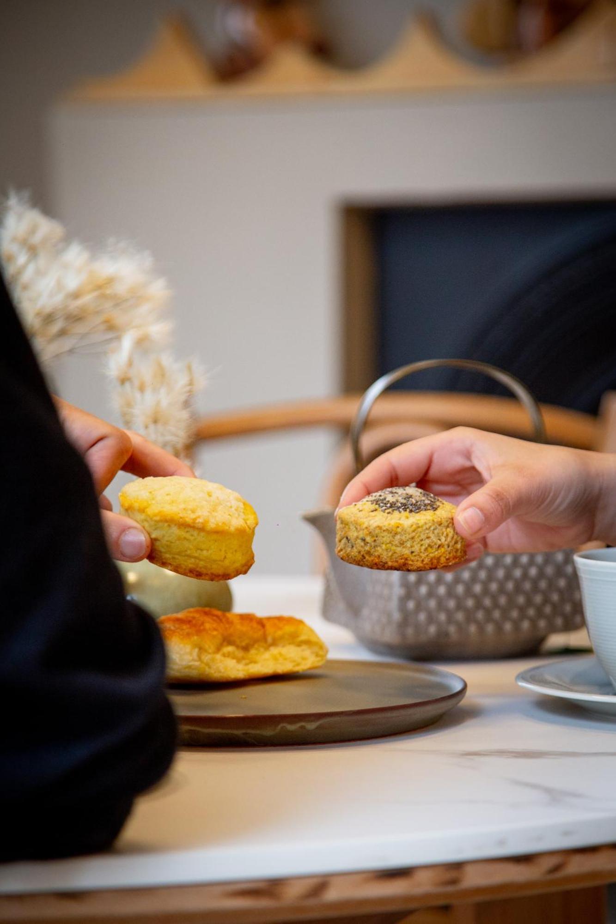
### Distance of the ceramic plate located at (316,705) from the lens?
91.4 cm

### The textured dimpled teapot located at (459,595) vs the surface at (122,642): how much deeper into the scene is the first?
36.6 cm

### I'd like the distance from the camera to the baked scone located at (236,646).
96.9 cm

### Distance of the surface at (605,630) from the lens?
93.1 cm

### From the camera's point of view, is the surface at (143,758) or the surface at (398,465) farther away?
The surface at (398,465)

